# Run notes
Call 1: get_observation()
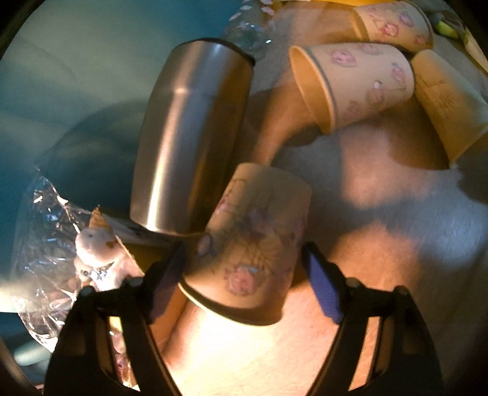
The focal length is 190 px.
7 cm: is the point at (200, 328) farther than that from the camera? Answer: yes
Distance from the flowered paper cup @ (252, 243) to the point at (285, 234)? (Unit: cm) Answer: 2.0 cm
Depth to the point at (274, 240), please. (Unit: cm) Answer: 9.6 cm
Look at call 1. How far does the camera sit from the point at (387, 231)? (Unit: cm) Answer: 10.6 cm
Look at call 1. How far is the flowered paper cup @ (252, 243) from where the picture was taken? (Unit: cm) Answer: 9.4 cm
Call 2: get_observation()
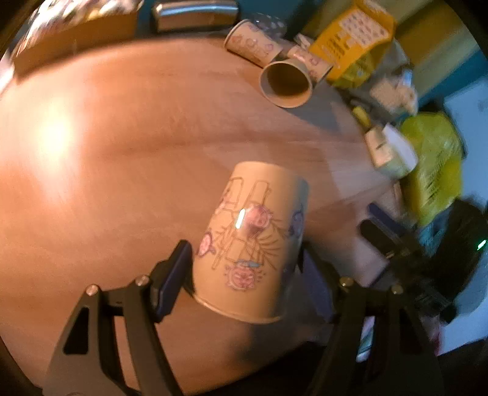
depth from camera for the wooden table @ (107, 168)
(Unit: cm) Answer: 13.8 cm
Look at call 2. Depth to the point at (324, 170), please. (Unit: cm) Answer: 24.9 cm
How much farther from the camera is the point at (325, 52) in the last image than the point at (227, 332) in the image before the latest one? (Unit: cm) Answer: 18.2 cm
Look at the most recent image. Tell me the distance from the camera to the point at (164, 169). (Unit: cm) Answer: 16.2 cm
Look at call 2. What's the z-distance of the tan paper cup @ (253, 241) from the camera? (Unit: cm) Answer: 9.5 cm
